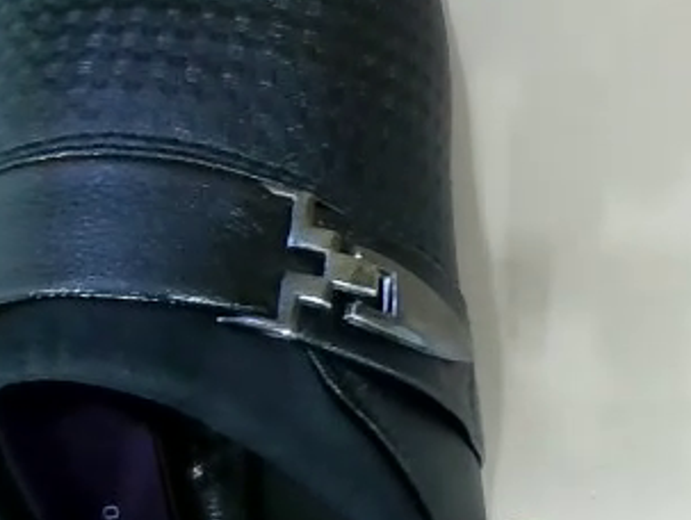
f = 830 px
how far away is the surface at (x=55, y=272) from the camera in this shot
Its depth is about 0.107 m.

Next, the distance between the surface at (x=464, y=350) and the surface at (x=564, y=279).
Approximately 0.070 m.

How far is the surface at (x=64, y=247) located from the surface at (x=165, y=507)?
Close to 0.052 m.

How far does the surface at (x=564, y=279) lie from the point of view of this shot?
That's 0.185 m.

How far from the camera would you say the surface at (x=464, y=350) is?
Roughly 0.124 m from the viewpoint.

Is the surface at (x=101, y=131) at less than 0.2 m from the camera? Return a boolean.
True

